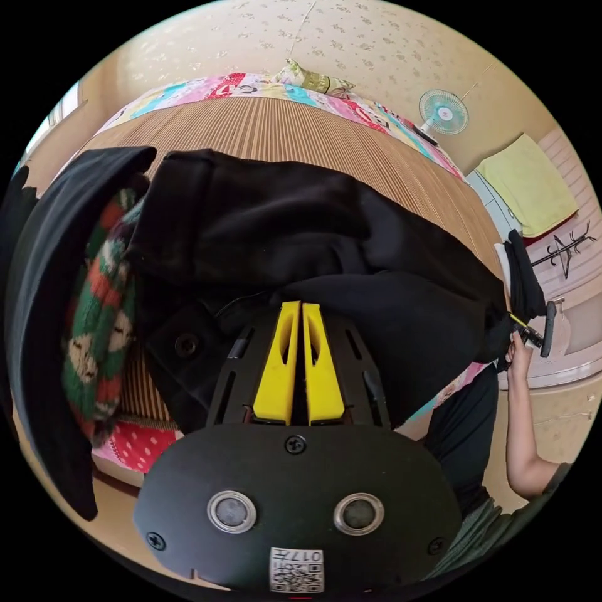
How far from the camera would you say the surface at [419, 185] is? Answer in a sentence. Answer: From the viewpoint of this photo, the surface at [419, 185] is 42.6 cm away.
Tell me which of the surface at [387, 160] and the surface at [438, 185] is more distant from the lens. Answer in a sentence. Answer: Of the surface at [387, 160] and the surface at [438, 185], the more remote from the camera is the surface at [438, 185].
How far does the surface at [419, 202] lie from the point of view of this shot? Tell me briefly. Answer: The surface at [419, 202] is at a depth of 38.9 cm.
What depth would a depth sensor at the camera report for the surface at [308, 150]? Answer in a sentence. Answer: From the lens, the surface at [308, 150] is about 31.1 cm away.
